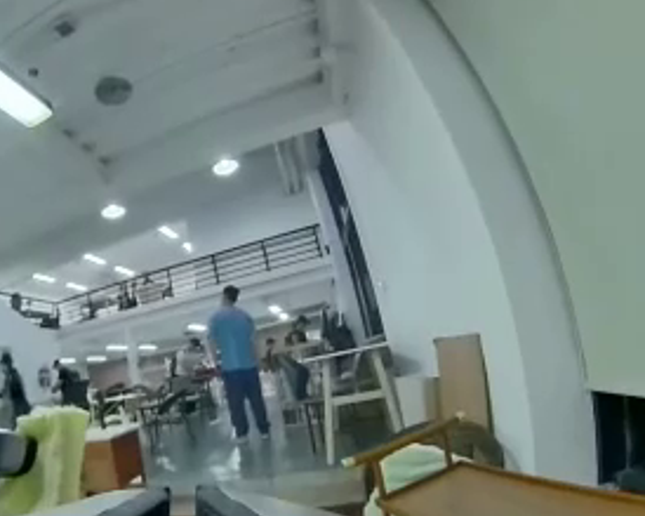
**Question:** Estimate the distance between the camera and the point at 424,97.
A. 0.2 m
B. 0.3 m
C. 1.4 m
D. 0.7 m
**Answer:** C.

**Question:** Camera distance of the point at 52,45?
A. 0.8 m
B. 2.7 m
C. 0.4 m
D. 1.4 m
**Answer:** D.

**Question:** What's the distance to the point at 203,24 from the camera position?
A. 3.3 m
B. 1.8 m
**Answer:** B.

